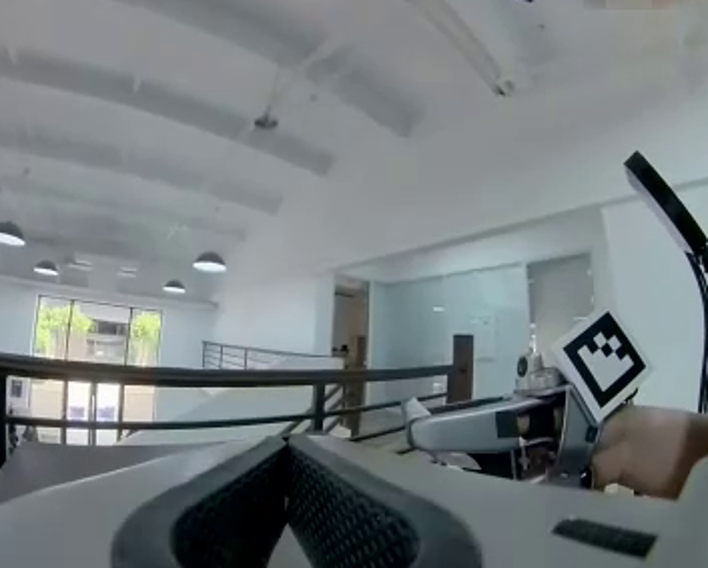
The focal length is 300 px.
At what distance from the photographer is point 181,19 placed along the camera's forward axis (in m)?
1.701

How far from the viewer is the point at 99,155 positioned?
11.004 feet

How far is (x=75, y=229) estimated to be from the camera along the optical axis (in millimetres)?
4826

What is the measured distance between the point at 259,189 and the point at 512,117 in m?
3.924

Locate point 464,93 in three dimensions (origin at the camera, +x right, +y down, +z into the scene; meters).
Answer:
(1.218, -1.968, 2.905)

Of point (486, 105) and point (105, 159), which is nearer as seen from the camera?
point (486, 105)

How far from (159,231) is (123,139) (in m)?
2.789

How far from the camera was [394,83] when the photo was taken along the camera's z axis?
2.850 metres

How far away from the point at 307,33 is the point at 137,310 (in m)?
6.426

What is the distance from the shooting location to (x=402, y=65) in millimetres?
2607

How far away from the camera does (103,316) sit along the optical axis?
17.445ft

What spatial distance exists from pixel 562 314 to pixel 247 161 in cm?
497.1

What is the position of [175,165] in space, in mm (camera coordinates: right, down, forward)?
(-2745, -1918, 4071)

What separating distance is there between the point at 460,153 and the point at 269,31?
217.0cm

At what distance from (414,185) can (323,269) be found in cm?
173.9

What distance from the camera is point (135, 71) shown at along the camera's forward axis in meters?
2.315

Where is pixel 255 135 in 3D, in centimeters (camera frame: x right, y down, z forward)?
(-121.2, -195.1, 356.7)

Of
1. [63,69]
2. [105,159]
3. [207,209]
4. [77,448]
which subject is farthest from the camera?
[207,209]

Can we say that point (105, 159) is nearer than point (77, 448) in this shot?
No

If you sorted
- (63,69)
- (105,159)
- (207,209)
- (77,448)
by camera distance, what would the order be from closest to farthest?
1. (77,448)
2. (63,69)
3. (105,159)
4. (207,209)

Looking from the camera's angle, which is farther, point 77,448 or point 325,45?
point 325,45

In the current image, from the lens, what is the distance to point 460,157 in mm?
3033

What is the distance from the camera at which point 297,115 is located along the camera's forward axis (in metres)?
3.348
